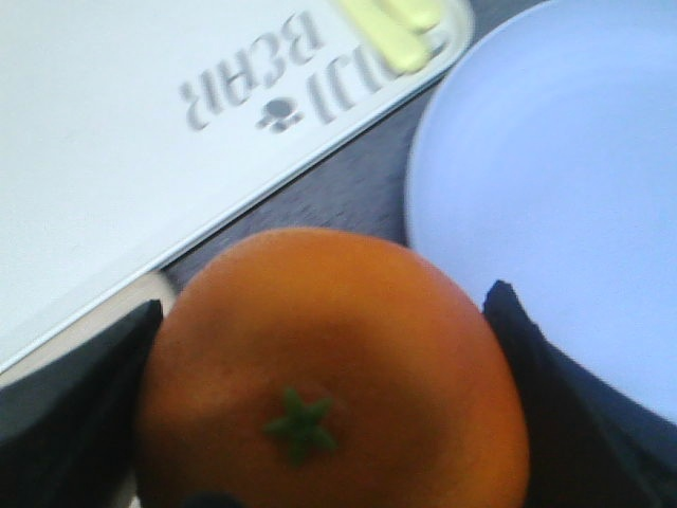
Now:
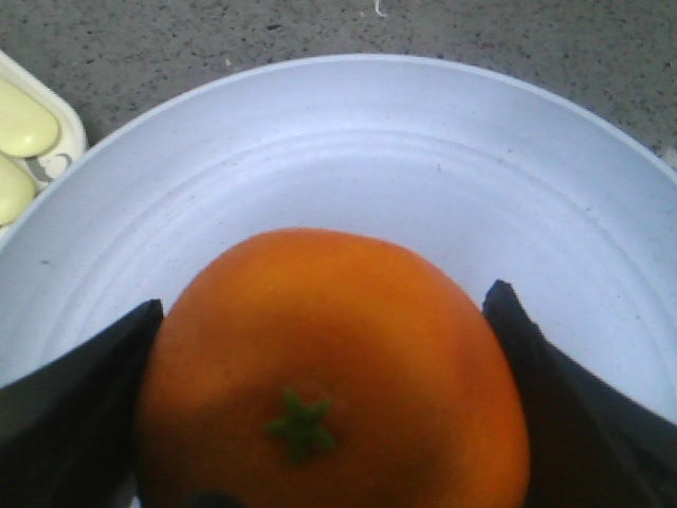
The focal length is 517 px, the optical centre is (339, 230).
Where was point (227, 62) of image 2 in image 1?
out of view
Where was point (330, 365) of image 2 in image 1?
moved
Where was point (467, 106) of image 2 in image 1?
out of view
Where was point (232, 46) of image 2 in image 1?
out of view
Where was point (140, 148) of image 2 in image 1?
[519, 26]
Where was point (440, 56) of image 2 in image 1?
out of view
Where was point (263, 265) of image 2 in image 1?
moved
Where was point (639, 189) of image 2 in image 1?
out of view
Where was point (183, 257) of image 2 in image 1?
[528, 107]
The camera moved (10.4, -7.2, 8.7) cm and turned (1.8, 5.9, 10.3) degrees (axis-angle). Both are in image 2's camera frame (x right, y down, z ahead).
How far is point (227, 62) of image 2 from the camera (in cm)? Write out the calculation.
Match in image 1: out of view, so can't triangulate
Depth by eye ≈ 22.0 cm
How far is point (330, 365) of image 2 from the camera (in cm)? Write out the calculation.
Match in image 1: it moved, so can't triangulate
Depth by eye ≈ 7.9 cm
